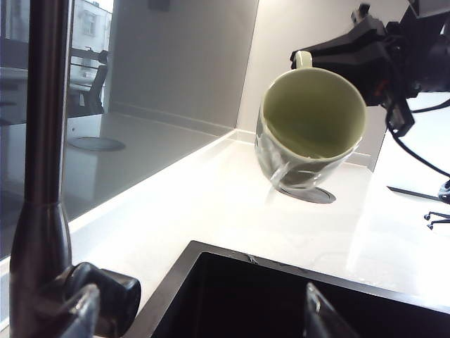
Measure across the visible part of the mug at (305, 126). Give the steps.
Physical size ≈ 8.6 cm
Edges: (260, 106), (355, 148)
Size in the image = √((355 − 260)² + (148 − 106)²) = 104 px
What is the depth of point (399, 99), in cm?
31.5
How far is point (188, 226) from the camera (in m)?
0.55
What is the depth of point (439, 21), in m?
0.29
